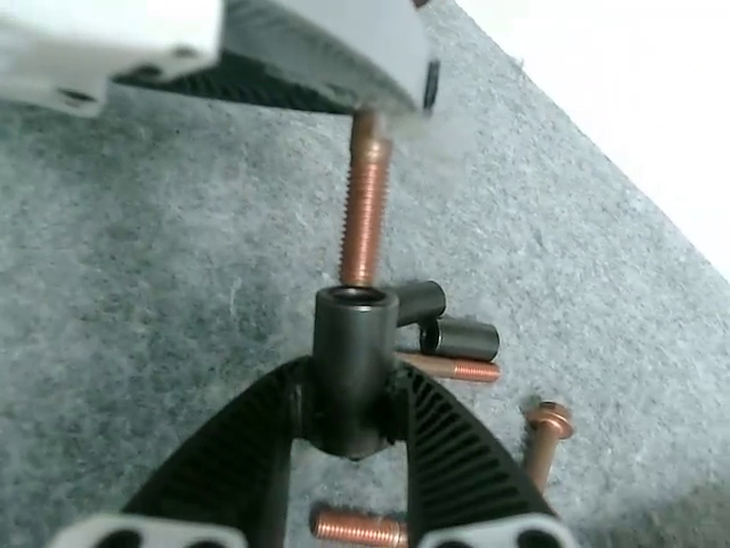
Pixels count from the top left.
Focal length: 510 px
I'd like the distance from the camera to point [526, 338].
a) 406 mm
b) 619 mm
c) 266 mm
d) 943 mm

c) 266 mm

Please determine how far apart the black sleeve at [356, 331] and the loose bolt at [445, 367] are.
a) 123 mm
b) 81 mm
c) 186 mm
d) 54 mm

a) 123 mm

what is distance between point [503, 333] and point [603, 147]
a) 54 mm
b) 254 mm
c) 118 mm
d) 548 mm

b) 254 mm

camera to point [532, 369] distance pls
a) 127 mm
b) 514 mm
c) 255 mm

c) 255 mm

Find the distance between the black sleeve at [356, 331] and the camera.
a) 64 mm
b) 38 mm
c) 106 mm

c) 106 mm

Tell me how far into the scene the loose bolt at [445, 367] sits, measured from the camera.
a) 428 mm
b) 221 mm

b) 221 mm

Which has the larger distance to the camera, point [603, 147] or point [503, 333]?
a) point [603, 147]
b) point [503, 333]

a) point [603, 147]

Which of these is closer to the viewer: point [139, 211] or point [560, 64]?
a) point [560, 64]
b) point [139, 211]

b) point [139, 211]

